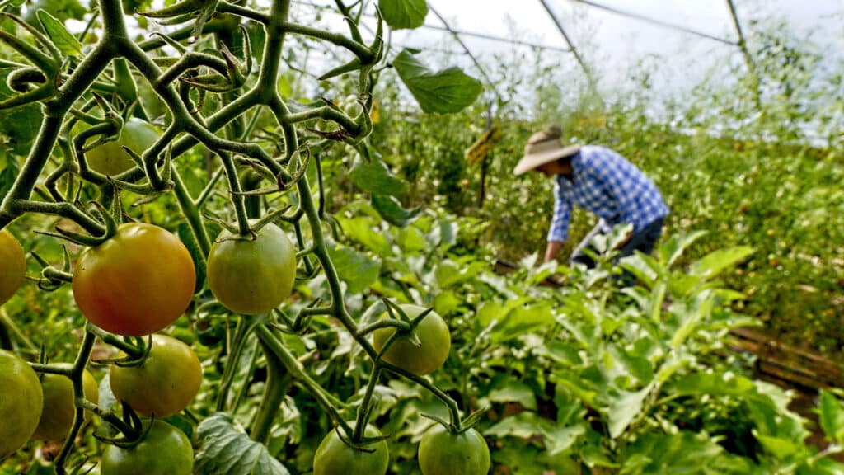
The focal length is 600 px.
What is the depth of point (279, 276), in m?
0.606
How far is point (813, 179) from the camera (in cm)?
299.3
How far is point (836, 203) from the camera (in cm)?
284.3
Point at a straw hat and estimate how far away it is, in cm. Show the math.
Position in the image: (544, 149)
Endpoints: (513, 169), (561, 139)
Span in the image = √((561 - 513)² + (169 - 139)²) = 57 px
True span ≈ 32.3 cm
Distance from the camera = focal length · true span / span in the image = 600 · 32.3 / 57 = 340.0 cm
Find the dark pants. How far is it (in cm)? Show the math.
Position in the image: (629, 247)
Endpoints: (569, 258), (662, 232)
Span in the image = √((662 - 569)² + (258 - 232)²) = 97 px
True span ≈ 52.1 cm
Distance from the camera = focal length · true span / span in the image = 600 · 52.1 / 97 = 322.3 cm
